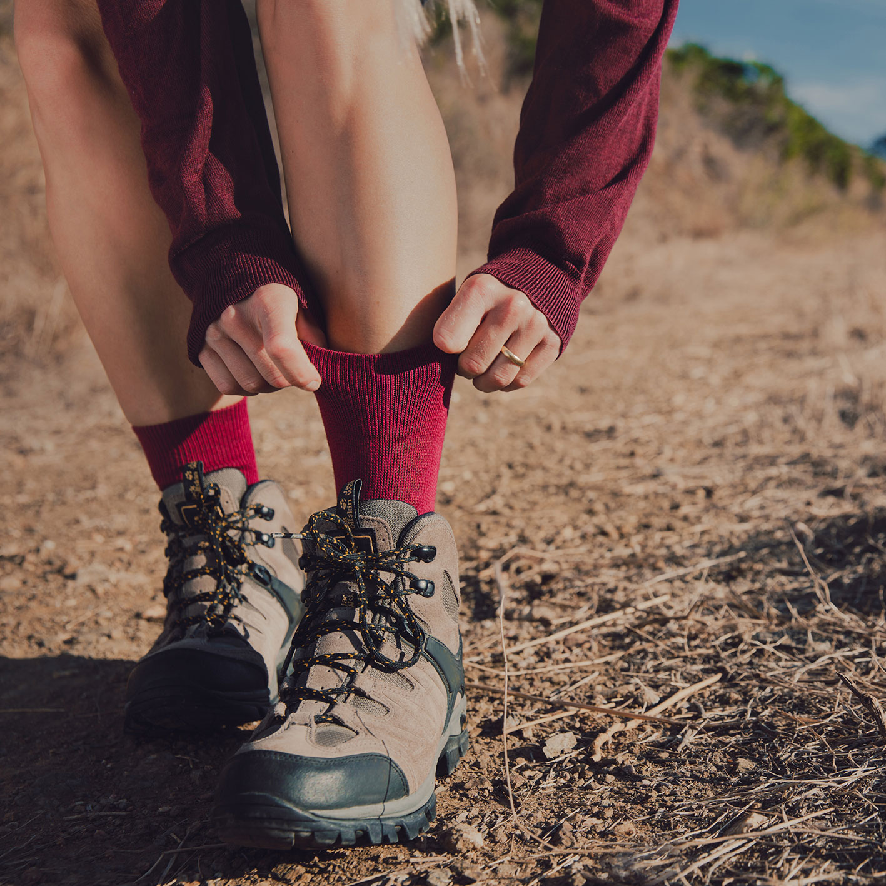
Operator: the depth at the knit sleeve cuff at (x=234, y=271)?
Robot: 636 mm
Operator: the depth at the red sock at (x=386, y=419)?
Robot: 667 mm
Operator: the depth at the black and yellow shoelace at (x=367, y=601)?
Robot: 650 mm
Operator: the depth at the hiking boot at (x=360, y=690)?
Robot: 628 mm
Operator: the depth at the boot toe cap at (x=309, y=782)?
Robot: 574 mm
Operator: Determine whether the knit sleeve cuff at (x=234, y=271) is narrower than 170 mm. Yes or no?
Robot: yes
